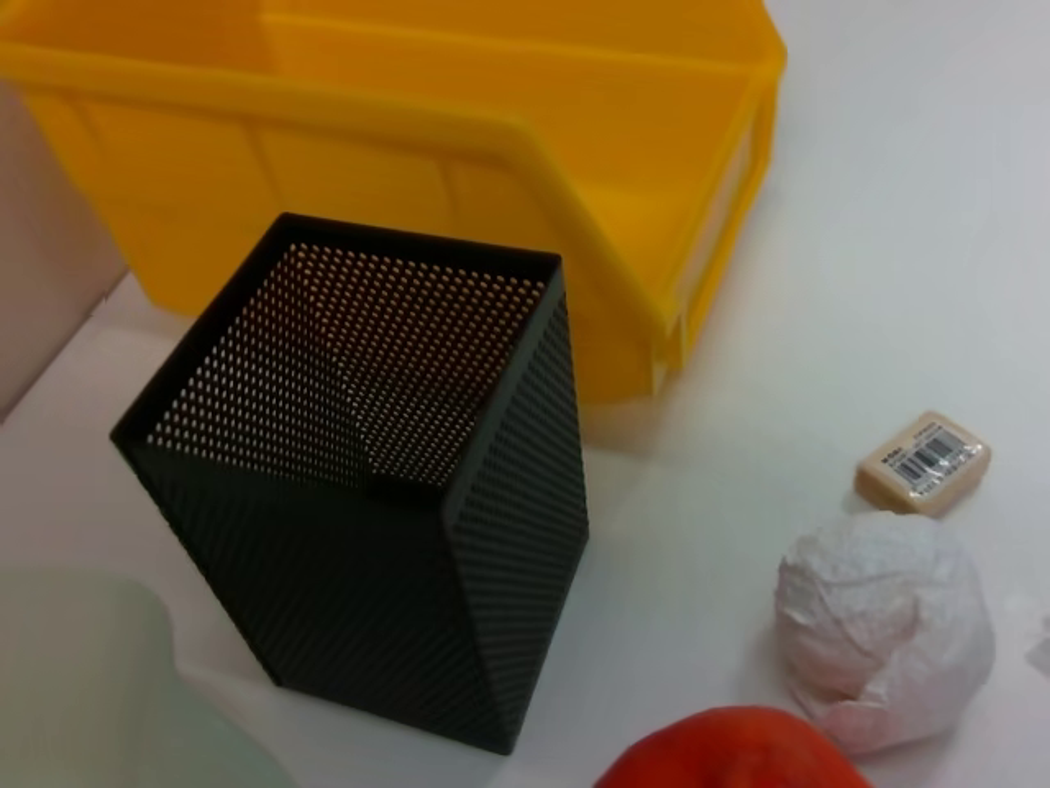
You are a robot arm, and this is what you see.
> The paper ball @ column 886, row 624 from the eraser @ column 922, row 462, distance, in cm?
7.5
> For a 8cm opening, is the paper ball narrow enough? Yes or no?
yes
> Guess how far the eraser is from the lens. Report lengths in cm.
28.7
